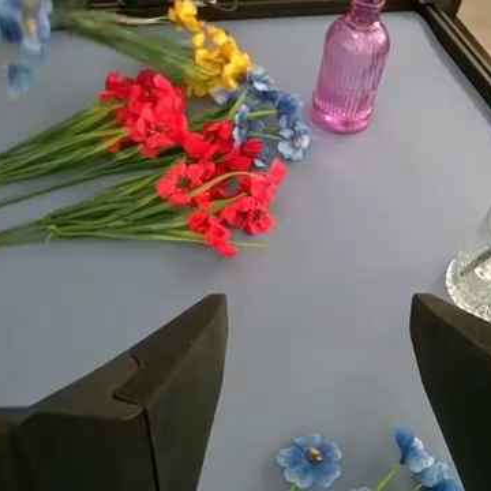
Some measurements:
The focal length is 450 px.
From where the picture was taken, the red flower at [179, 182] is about 13.8 inches away.
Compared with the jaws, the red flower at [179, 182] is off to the left.
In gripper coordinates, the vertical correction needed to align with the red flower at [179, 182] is 0.9 inches down.
